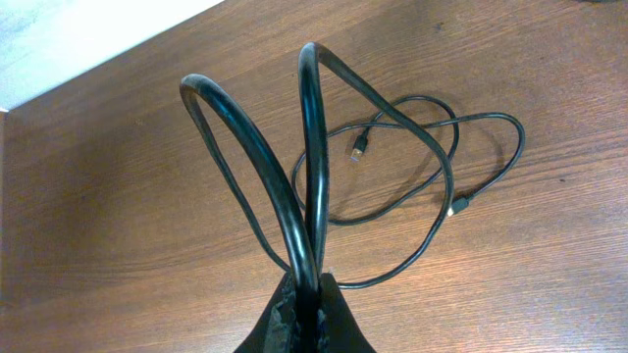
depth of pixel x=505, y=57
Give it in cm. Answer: I'd estimate 37.5 cm.
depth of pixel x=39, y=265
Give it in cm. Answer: I'd estimate 58.8 cm.
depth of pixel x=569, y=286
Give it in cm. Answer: I'd estimate 32.0 cm.
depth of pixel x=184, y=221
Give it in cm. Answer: I'd estimate 49.3 cm.
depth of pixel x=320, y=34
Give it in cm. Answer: I'd estimate 46.6 cm.
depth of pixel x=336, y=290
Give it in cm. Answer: I'd estimate 8.0 cm.
